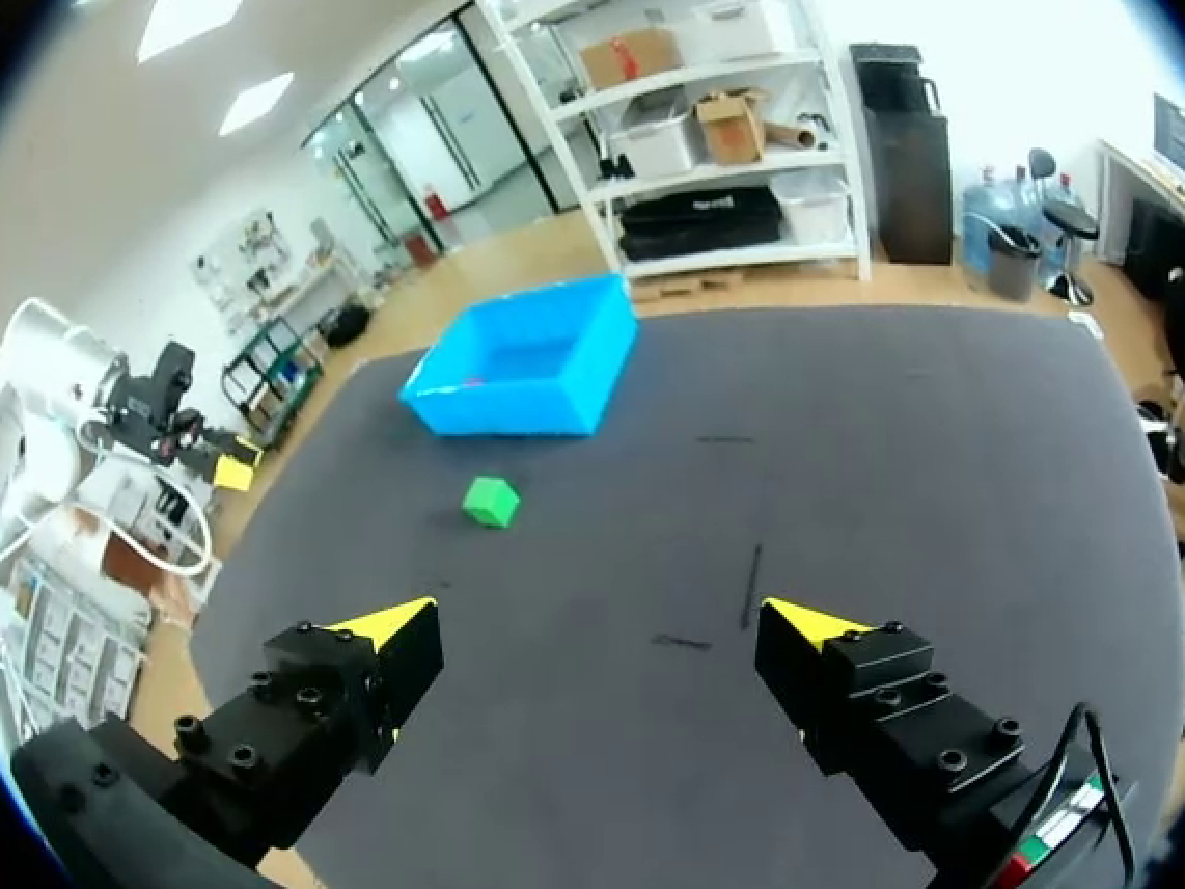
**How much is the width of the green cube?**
4.7cm

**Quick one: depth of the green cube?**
35.2cm

